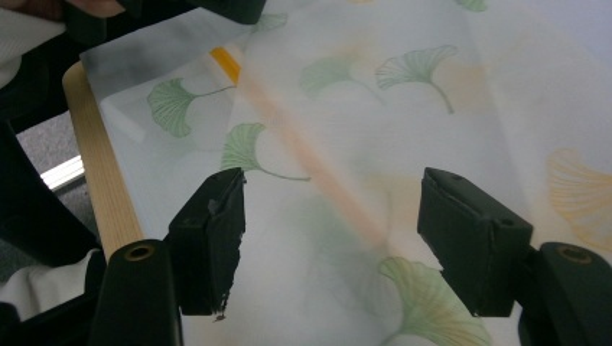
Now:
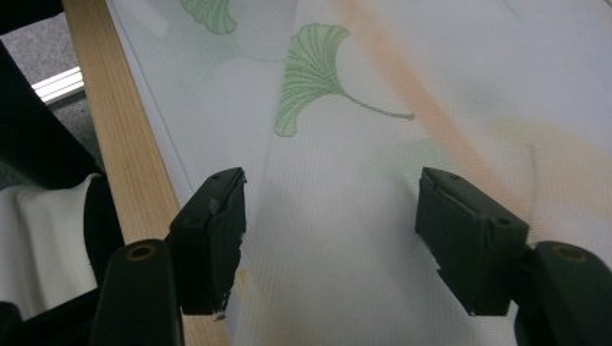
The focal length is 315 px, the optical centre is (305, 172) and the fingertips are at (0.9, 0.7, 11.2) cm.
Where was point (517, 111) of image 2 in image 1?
[381, 169]
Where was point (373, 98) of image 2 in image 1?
[281, 169]
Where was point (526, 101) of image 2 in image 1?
[387, 162]
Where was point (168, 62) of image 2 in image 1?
[144, 160]
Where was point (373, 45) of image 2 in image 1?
[282, 133]
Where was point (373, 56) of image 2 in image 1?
[281, 141]
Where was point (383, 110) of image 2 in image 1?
[288, 176]
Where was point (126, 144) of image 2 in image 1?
[117, 221]
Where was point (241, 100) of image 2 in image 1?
[193, 181]
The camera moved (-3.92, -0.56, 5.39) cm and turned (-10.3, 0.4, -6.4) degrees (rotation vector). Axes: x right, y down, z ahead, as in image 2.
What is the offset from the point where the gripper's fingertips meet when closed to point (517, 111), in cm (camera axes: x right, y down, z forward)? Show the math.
In image 1: (381, 169)
Lens distortion: small
Without the rotation = (381, 169) rotated by (10.3, -0.4, 6.4) degrees = (383, 120)
Disparity in x = 383 − 517 = -134 px
Pixels from centre = 383 − 305 = 78 px
Depth = (focal length × move right − pixels from centre × move ahead) / disparity = (315 × (-3.92) − 78 × 5.39) / (-134) = (-1234.8 − 420.42) / (-134) = -1655.22 / (-134) = 12.4 cm
Right of the camera = (x − centre x) × depth / focal length = (517 − 305) × 12.4 / 315 = 8.3 cm
Down from the camera = (y − centre y) × depth / focal length = (111 − 172) × 12.4 / 315 = -2.4 cm
From the fingertips = (right, down, depth) − fingertips = (8.3, -2.4, 12.4) − (0.9, 0.7, 11.2) = (7.4, -3.1, 1.2) cm
Between the fingers? no
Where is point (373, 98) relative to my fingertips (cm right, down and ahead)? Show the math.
In image 1: (281, 169)
Lens distortion: small
Without the rotation = (281, 169) rotated by (10.3, -0.4, 6.4) degrees = (282, 109)
Disparity in x = 282 − 373 = -91 px
Pixels from centre = 282 − 305 = -23 px
Depth = (focal length × move right − pixels from centre × move ahead) / disparity = (315 × (-3.92) − (-23) × 5.39) / (-91) = (-1234.8 − (-123.97)) / (-91) = -1110.83 / (-91) = 12.2 cm
Right of the camera = (x − centre x) × depth / focal length = (373 − 305) × 12.2 / 315 = 2.6 cm
Down from the camera = (y − centre y) × depth / focal length = (98 − 172) × 12.2 / 315 = -2.9 cm
From the fingertips = (right, down, depth) − fingertips = (2.6, -2.9, 12.2) − (0.9, 0.7, 11.2) = (1.7, -3.6, 1.0) cm
Between the fingers? no
